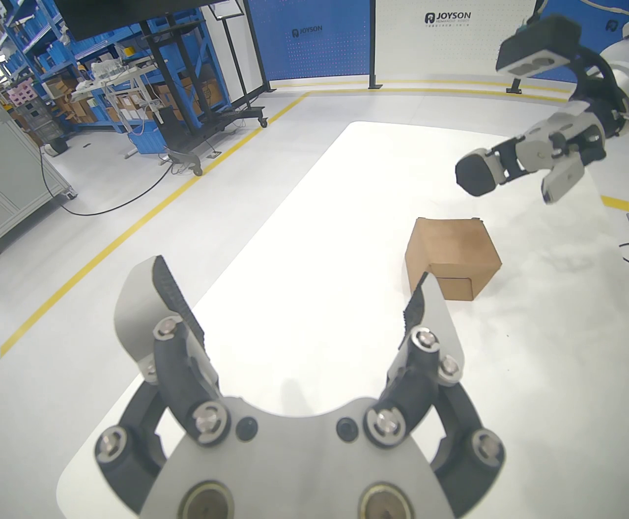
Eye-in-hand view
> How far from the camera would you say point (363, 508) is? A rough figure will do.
5 centimeters.
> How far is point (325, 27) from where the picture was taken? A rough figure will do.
246 centimeters.
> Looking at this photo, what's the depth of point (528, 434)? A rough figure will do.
22 centimeters.
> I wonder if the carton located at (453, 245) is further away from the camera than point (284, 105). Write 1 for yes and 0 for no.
0
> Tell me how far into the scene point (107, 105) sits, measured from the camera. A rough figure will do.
299 centimeters.
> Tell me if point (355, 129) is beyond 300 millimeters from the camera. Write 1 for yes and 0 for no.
1
